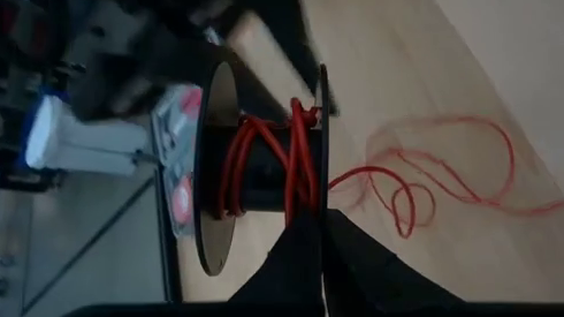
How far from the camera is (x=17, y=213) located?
4.900 m

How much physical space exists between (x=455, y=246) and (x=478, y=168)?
2.41 inches

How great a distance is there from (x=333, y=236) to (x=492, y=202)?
0.749 ft

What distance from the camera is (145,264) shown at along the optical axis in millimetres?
2371

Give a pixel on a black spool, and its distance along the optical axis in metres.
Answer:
(268,170), 0.117 metres

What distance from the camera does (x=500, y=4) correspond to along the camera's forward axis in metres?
0.286

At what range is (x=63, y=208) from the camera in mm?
3855

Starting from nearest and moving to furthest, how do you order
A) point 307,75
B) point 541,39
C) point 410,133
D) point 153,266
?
point 307,75, point 541,39, point 410,133, point 153,266

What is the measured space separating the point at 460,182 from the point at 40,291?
465.2 cm

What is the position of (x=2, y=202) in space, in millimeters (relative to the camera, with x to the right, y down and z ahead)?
(-3684, 579, 5003)

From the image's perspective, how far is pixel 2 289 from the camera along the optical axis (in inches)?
189.20

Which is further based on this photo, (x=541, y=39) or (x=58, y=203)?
(x=58, y=203)

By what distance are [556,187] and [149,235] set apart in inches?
97.03

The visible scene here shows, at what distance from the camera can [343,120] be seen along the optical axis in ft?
1.252

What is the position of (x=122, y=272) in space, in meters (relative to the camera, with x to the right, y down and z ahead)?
(-1.100, 0.789, 2.600)

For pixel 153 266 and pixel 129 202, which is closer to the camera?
pixel 153 266

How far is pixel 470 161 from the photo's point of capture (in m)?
0.281

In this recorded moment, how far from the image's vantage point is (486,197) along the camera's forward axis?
0.269 m
